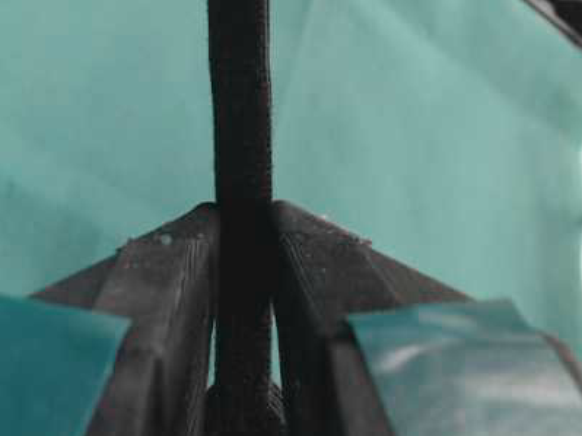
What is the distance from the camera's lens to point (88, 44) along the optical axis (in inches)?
16.21

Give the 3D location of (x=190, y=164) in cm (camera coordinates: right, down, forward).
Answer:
(-4.5, -2.4, 41.5)

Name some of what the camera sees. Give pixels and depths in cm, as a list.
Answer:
- strap [239,40]: 15.0 cm

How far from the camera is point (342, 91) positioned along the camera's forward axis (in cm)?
51.4

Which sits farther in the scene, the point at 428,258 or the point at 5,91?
the point at 428,258

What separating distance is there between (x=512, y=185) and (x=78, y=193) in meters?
0.300

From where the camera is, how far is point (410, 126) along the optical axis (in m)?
0.537

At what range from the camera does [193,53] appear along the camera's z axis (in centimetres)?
45.3

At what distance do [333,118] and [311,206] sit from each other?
0.219ft

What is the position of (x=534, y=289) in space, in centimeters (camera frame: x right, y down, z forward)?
(13.6, 4.0, 53.5)

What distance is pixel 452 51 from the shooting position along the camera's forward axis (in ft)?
1.973

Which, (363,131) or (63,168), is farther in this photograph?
(363,131)

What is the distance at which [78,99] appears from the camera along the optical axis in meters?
0.392

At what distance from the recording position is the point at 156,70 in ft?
1.414

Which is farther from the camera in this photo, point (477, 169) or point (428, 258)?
point (477, 169)

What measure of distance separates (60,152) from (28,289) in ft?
0.215

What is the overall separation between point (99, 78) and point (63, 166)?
0.056 metres

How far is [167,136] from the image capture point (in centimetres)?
41.5
